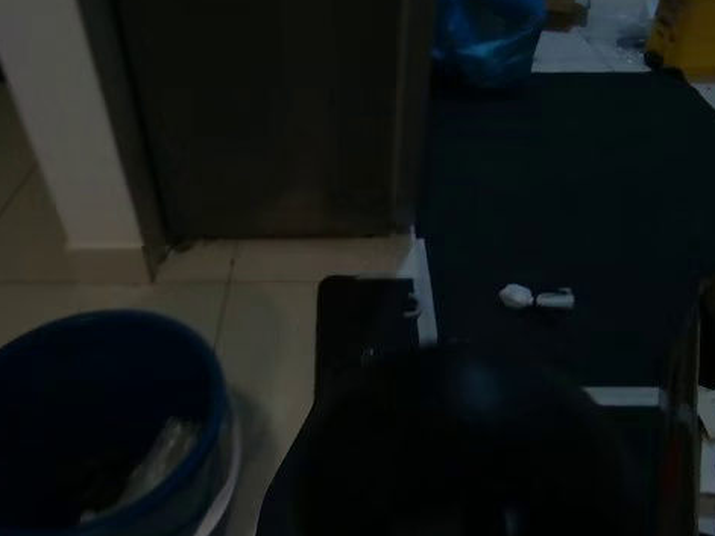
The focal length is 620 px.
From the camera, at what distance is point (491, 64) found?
1.611m

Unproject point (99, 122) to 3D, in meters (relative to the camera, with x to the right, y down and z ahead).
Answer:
(-0.382, -0.216, 0.897)

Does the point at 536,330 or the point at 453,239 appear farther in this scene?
the point at 453,239

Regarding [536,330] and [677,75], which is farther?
[677,75]

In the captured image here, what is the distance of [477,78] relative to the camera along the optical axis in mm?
1635

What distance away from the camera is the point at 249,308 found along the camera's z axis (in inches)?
42.06

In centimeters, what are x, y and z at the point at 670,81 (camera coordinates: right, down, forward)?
(90.4, -54.1, 176.0)

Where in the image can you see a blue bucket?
(73, 448)

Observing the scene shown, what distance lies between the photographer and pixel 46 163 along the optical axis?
939 millimetres

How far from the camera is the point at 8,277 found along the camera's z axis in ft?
3.635

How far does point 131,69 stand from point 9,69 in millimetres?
174

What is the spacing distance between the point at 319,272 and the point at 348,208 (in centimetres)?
13.3

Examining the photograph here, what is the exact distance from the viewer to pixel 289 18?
0.914 m

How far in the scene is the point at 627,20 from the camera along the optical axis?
210.5 cm

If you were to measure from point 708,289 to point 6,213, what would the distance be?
1.269m

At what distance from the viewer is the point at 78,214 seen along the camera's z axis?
1.002 metres

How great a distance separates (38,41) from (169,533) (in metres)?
0.654
